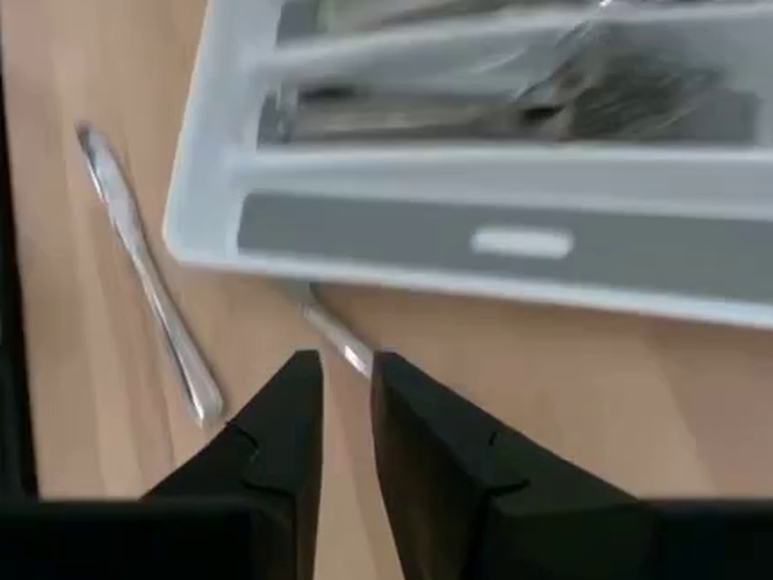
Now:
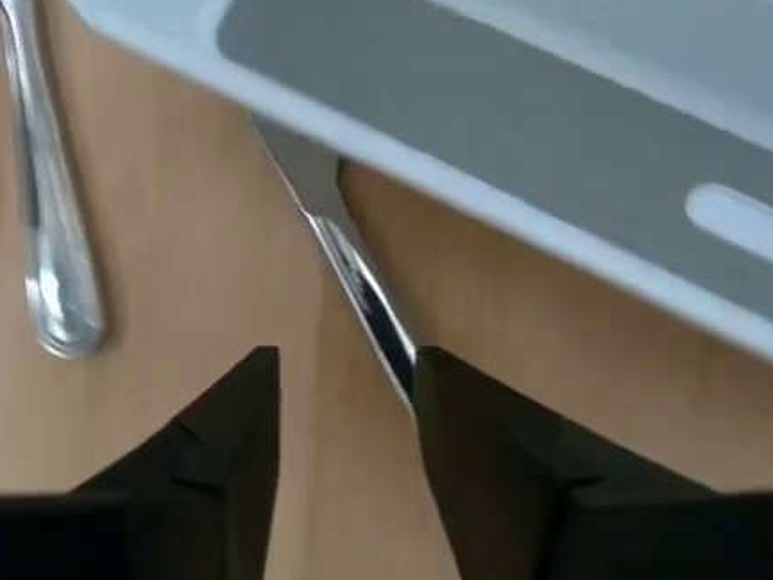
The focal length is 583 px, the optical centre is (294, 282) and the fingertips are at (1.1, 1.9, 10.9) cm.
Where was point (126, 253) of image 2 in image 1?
[226, 368]
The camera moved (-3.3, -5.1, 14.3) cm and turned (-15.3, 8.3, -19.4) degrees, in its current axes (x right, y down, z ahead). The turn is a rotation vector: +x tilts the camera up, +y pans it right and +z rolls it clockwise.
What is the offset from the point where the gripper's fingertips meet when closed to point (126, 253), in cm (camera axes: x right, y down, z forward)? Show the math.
Match in image 1: (226, 368)
Lens distortion: small
Corrected for the turn = (226, 368) rotated by (15.3, -8.3, 19.4) degrees = (140, 171)
Shift in y = 171 - 253 = -82 px
Pixels from centre = 171 - 282 = -111 px
Depth = (focal length × move down - pixels from centre × move ahead) / shift = (583 × (-5.1) - (-111) × 14.3) / (-82) = (-2973.3 - (-1587.3)) / (-82) = -1386 / (-82) = 16.9 cm
Right of the camera = (x - centre x) × depth / focal length = (126 - 294) × 16.9 / 583 = -4.9 cm
Down from the camera = (y - centre y) × depth / focal length = (253 - 282) × 16.9 / 583 = -0.8 cm
From the fingertips = (right, down, depth) - fingertips = (-4.9, -0.8, 16.9) - (1.1, 1.9, 10.9) = (-6.0, -2.7, 6.0) cm
Would closing now pinch that exact spot? no
